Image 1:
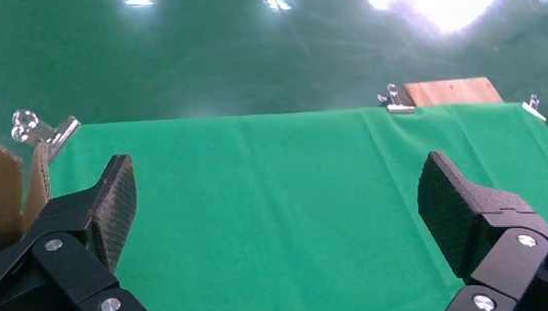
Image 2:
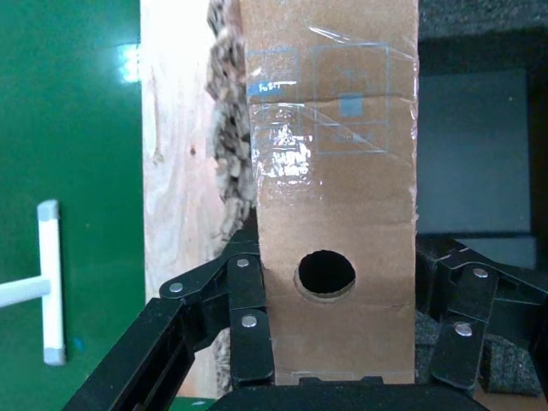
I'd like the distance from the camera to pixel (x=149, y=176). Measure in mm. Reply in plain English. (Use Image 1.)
About 558 millimetres from the camera.
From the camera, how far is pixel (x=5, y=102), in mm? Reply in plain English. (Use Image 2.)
It's 468 millimetres away.
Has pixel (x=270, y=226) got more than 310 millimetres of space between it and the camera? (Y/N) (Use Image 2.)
N
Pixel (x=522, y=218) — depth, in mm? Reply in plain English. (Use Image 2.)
Around 394 millimetres.
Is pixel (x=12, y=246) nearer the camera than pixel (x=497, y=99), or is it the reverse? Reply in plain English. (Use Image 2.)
It looks like pixel (x=497, y=99) is nearer.
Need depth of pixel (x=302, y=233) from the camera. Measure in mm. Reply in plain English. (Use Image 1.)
Pixel (x=302, y=233) sits about 639 millimetres away.
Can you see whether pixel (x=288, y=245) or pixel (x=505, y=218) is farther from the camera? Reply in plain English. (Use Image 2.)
I'd go with pixel (x=505, y=218).
